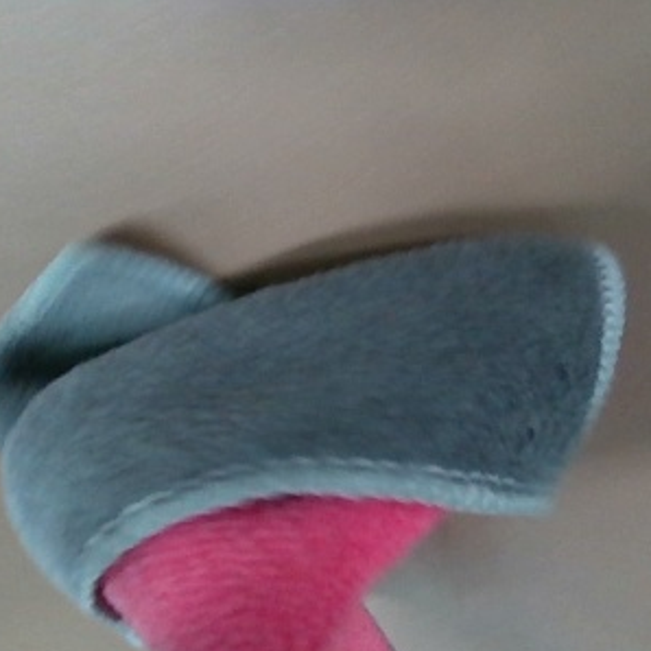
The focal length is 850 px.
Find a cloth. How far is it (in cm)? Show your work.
Position in the image: (304, 457)
Edge pixels: (83, 608), (621, 273)
Apparent size = √((621 - 83)² + (608 - 273)²) = 634 px
Physical size ≈ 12.3 cm
Distance from the camera = focal length × physical size / apparent size = 850 × 12.3 / 634 = 16.5 cm
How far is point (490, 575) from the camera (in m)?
0.22
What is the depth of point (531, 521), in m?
0.21
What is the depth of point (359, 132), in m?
0.16
